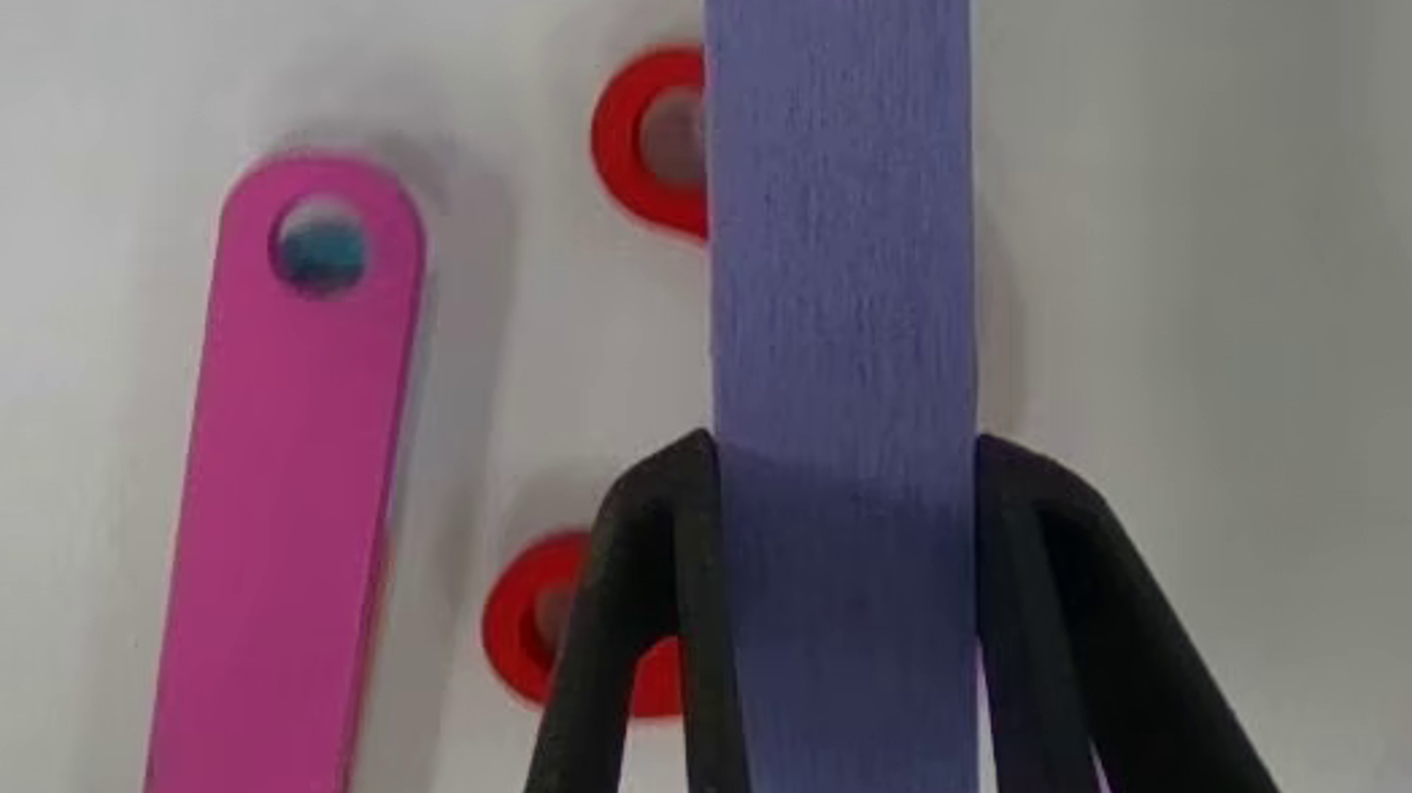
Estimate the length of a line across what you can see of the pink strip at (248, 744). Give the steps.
Real span ~ 2.1 cm
Endpoints: (152, 731), (347, 759)
Apparent span = sqrt((347 - 152)**2 + (759 - 731)**2) = 197 px
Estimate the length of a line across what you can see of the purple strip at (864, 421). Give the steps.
Real span ~ 1.8 cm
Endpoints: (714, 424), (976, 419)
Apparent span = sqrt((976 - 714)**2 + (424 - 419)**2) = 262 px
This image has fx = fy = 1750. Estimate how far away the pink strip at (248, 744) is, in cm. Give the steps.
Distance from the camera = focal length * real span / apparent span = 1750 * 2.1 / 197 = 18.7 cm
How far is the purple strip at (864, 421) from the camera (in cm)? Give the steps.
Distance from the camera = focal length * real span / apparent span = 1750 * 1.8 / 262 = 12.0 cm
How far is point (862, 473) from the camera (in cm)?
12.4
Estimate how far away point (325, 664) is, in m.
0.180
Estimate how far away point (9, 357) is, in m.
0.180
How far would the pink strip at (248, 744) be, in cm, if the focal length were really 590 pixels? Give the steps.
Distance from the camera = focal length * real span / apparent span = 590 * 2.1 / 197 = 6.3 cm
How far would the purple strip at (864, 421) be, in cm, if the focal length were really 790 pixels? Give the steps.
Distance from the camera = focal length * real span / apparent span = 790 * 1.8 / 262 = 5.4 cm
